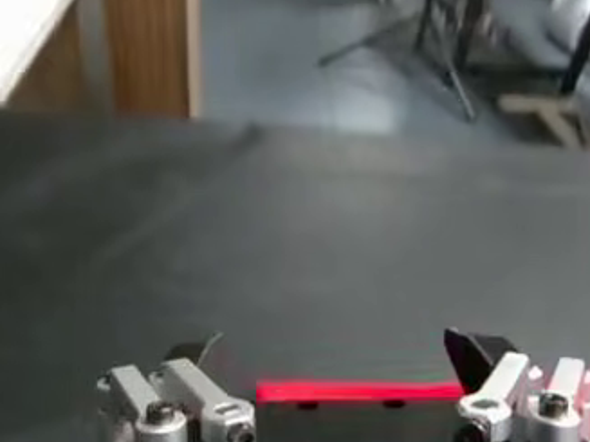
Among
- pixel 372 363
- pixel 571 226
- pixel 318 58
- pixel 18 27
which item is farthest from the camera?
pixel 318 58

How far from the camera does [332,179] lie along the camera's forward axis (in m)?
0.390

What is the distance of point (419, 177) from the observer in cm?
40.2

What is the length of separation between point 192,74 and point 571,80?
1869mm

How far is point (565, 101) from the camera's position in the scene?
7.288 ft

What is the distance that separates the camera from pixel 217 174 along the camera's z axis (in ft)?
1.252

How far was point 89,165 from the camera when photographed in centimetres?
37.3

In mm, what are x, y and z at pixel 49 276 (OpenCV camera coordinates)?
(-123, 28, 303)

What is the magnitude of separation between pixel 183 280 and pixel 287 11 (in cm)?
254.4

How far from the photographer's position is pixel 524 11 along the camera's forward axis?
9.812 ft

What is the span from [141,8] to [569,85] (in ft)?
6.244

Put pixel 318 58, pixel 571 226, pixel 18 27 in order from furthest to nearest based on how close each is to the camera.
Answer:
pixel 318 58
pixel 18 27
pixel 571 226

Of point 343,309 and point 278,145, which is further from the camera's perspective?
point 278,145

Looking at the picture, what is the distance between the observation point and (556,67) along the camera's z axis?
7.776ft

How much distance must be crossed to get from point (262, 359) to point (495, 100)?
2111mm

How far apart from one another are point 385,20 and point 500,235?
2508mm

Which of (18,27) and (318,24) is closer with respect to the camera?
(18,27)

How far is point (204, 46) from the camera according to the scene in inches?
91.50

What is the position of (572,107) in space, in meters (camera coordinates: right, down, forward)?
(1.054, -0.430, 2.191)

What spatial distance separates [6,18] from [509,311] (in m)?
0.498

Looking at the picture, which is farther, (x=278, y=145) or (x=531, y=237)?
(x=278, y=145)

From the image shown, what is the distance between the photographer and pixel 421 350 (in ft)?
0.963

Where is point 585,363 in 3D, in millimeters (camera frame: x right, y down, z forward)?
(149, 73, 299)
